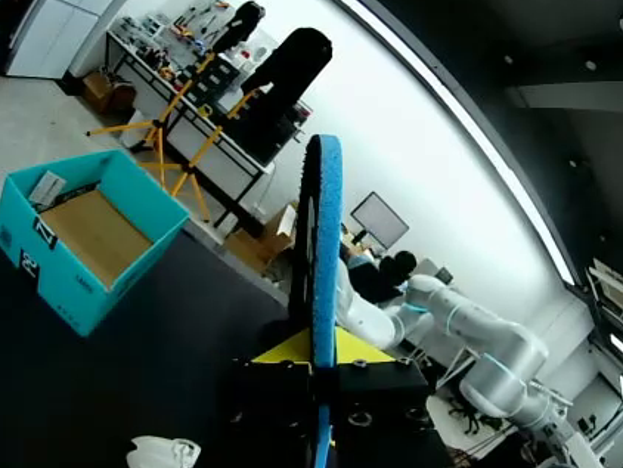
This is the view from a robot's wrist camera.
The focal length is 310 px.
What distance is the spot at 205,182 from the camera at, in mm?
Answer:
About 3332 millimeters.
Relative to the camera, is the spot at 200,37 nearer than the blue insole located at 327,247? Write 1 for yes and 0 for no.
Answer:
0
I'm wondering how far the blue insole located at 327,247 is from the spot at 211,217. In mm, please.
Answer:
Straight line: 3109 millimeters.
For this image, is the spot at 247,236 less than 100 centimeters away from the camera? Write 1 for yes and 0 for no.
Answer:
0
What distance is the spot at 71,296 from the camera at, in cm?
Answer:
The spot at 71,296 sits about 40.3 centimeters away.
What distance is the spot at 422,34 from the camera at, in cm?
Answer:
It's about 243.0 centimeters away.
